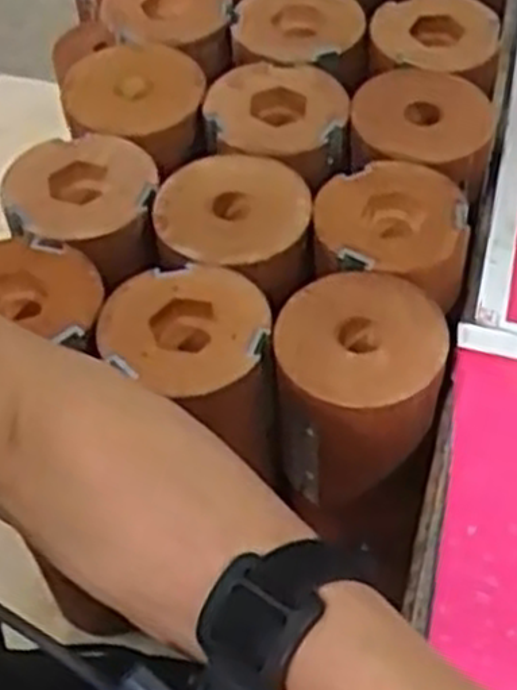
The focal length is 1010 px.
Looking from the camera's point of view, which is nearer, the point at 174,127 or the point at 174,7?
the point at 174,127

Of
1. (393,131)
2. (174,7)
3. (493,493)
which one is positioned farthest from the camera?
(174,7)

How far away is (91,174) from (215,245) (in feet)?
0.288

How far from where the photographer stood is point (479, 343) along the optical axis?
489 mm

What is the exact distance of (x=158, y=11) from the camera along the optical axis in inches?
24.82

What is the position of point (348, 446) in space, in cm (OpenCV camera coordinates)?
(4.3, 4.8, 47.4)

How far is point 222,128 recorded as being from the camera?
556mm

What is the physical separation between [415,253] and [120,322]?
144 mm

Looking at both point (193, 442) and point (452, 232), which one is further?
point (452, 232)

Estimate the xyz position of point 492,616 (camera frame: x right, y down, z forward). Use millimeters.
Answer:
(95, 111, 400)

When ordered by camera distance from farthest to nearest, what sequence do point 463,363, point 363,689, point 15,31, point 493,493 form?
1. point 15,31
2. point 463,363
3. point 493,493
4. point 363,689

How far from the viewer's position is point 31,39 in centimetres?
184.1

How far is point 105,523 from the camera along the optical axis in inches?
13.50

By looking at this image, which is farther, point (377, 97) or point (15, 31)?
point (15, 31)

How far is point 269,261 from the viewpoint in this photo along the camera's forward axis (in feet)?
1.613

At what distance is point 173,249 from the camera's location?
501 millimetres

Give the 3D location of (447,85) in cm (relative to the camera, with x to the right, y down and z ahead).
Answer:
(10.6, -14.5, 56.8)

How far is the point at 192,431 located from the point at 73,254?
16.9cm

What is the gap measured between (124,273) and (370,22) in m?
0.232

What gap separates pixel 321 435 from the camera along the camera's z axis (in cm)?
47.6

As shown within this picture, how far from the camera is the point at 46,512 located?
0.357 metres

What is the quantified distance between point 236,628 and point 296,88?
13.74 inches

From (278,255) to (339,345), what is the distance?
0.207 ft
